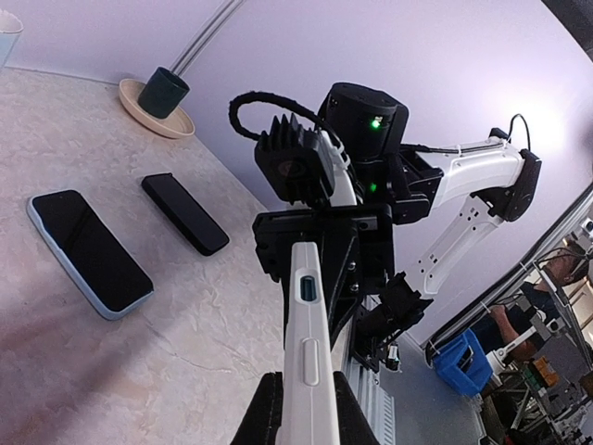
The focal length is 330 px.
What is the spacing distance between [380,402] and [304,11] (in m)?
0.860

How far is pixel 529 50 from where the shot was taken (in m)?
0.599

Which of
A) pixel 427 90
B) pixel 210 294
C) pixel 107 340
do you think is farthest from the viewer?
pixel 427 90

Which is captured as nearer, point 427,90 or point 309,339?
point 309,339

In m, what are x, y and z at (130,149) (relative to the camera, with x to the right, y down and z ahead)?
(-0.271, -0.119, 0.475)

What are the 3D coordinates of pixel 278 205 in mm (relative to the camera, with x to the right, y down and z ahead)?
(-47, -43, 806)

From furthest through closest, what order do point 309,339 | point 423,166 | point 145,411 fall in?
point 423,166
point 145,411
point 309,339

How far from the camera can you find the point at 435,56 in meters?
0.664

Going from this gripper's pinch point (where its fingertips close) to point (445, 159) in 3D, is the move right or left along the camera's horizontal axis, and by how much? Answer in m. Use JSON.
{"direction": "right", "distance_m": 0.168}

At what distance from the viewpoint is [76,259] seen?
9.80 inches

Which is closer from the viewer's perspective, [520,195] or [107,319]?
[107,319]

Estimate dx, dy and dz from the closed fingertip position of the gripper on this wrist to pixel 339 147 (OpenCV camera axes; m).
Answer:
(0.024, -0.096, 0.100)

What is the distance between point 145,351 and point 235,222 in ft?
1.138

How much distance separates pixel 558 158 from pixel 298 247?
84.6 centimetres

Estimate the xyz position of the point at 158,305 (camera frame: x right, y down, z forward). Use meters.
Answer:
(-0.142, 0.084, 0.307)

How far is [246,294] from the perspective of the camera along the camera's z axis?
441 millimetres

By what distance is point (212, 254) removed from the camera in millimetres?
450

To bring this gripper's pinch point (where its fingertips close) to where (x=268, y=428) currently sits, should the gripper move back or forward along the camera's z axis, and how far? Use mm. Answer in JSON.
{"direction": "back", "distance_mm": 30}

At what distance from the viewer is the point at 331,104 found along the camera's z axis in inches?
10.25

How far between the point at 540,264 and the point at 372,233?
2.414ft

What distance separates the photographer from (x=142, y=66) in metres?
0.671

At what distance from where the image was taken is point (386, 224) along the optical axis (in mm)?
218

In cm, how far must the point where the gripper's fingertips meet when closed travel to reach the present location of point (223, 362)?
25.4

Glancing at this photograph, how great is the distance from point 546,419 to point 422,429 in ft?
10.933

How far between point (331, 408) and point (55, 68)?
0.699m

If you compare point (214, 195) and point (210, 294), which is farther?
point (214, 195)

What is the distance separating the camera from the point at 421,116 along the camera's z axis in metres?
0.704
